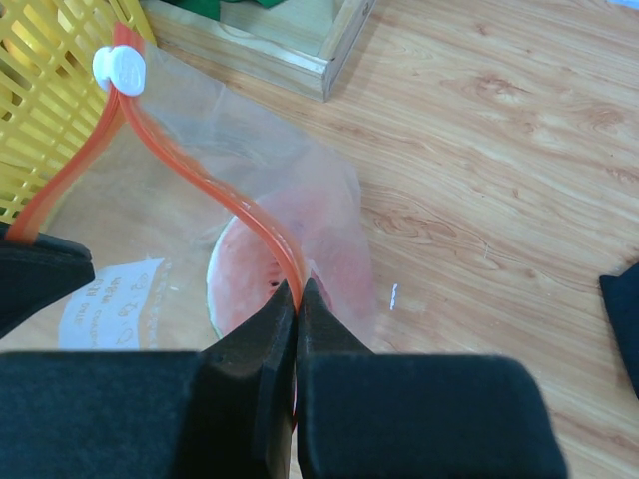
- the spot at pixel (572, 158) observed depth: 40.0 centimetres
- depth of the spot at pixel (499, 299): 37.3 centimetres
- measured depth of the spot at pixel (144, 262): 39.7 centimetres
- the spot at pixel (348, 135) camera range: 41.8 centimetres
- depth of the spot at pixel (425, 158): 40.8 centimetres
